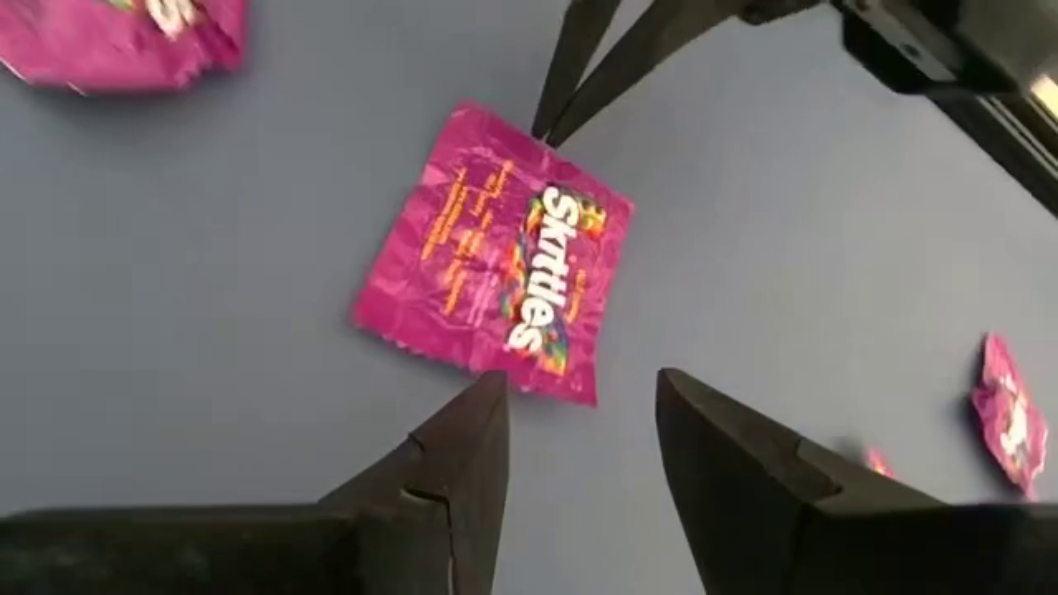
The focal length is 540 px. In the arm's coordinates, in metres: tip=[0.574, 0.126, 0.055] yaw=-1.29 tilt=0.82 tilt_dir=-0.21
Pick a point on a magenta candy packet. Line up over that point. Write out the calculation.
Magenta candy packet: at (1012, 420)
Going straight down, the gripper lands at: (485, 418)
Gap right in the picture ≈ 0.323 m
Gap up in the picture ≈ 0.018 m
Picture right, in the arm's axes = (cos(yaw), sin(yaw)) = (cos(-1.29), sin(-1.29)) = (0.277, -0.961)
Picture up, in the arm's axes = (-sin(yaw), cos(yaw)) = (0.961, 0.277)
Move = gap right × picture right + gap up × picture up = 0.323 × (0.277, -0.961) + 0.018 × (0.961, 0.277) = (0.107, -0.305) m
Target = tip + move = (0.574, 0.126) + (0.107, -0.305) = (0.681, -0.179) m
Distance to move = √(0.107² + (-0.305)²) = 0.323 m
Lined up before the move (within 0.02 m)? 0.323 ≥ 0.02, so no
